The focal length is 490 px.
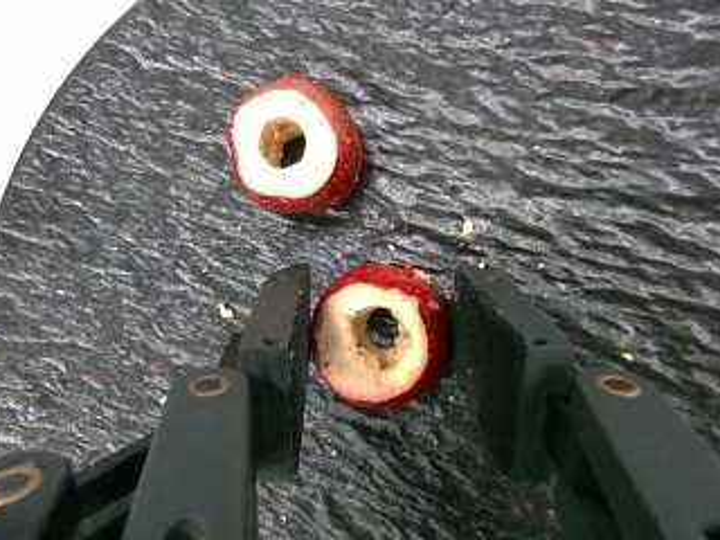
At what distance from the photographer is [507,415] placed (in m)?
0.077

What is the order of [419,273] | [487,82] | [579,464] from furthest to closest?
[487,82] > [419,273] > [579,464]

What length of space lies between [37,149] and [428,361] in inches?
4.74

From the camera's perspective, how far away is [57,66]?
0.515 ft

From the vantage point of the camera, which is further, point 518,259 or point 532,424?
point 518,259

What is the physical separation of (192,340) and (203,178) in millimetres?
44

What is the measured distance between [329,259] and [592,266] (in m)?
0.060

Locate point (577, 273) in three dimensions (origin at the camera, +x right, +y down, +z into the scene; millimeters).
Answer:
(47, 1, 107)

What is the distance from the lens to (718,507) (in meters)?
0.048

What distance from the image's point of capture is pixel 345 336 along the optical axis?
0.085 meters

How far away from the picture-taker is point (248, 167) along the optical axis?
0.351 feet

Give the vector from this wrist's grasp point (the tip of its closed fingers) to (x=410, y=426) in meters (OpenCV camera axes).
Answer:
(0.008, 0.031, 0.004)

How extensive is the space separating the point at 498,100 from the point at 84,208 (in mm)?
111

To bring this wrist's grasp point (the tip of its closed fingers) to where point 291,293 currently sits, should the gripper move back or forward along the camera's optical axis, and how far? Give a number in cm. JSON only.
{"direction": "back", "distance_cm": 2.5}

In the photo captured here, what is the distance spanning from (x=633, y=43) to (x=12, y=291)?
0.536 ft

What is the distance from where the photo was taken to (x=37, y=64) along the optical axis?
0.159 meters

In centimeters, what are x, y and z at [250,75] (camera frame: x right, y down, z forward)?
(-2.8, -5.0, 12.3)

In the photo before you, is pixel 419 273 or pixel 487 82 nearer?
pixel 419 273

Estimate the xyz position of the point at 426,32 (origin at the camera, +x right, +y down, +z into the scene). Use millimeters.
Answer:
(15, -54, 112)

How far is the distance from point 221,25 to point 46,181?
6.4cm

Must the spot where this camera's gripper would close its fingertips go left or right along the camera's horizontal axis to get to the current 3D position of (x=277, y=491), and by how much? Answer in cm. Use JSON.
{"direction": "left", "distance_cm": 2.5}

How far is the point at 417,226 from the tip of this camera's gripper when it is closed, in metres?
0.020

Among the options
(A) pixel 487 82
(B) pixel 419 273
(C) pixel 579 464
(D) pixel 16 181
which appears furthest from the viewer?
(D) pixel 16 181

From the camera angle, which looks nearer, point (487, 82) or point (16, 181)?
point (487, 82)

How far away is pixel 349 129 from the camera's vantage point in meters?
0.106

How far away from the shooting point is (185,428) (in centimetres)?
5.8

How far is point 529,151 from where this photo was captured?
109mm
